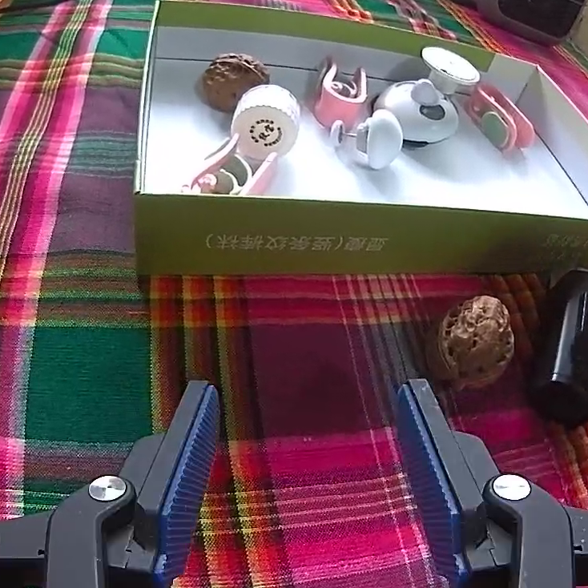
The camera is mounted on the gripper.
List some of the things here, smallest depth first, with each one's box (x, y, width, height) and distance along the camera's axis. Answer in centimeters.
- pink plastic clip: [183, 135, 95, 60], 17.1 cm
- pink plastic clip: [313, 58, 55, 73], 21.7 cm
- pink plastic clip: [465, 81, 71, 71], 25.4 cm

